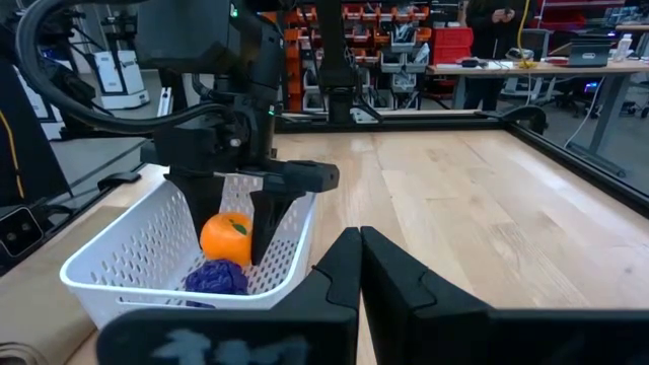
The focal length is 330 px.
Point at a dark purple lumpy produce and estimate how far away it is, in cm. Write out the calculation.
Pixel: (217, 278)
Endpoints: (189, 275), (247, 278)
Apparent size = √((247 − 189)² + (278 − 275)²) = 58 px
Physical size ≈ 4.6 cm
Distance = focal length × physical size / apparent size = 330 × 4.6 / 58 = 26.2 cm
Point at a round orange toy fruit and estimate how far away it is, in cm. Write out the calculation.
Pixel: (226, 232)
Endpoints: (200, 238), (250, 239)
Apparent size = √((250 − 200)² + (239 − 238)²) = 50 px
Physical size ≈ 4.6 cm
Distance = focal length × physical size / apparent size = 330 × 4.6 / 50 = 30.4 cm
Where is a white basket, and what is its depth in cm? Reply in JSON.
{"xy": [125, 274], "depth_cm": 25.4}
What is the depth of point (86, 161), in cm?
272.5
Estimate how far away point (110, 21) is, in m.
3.330
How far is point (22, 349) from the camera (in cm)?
22.5
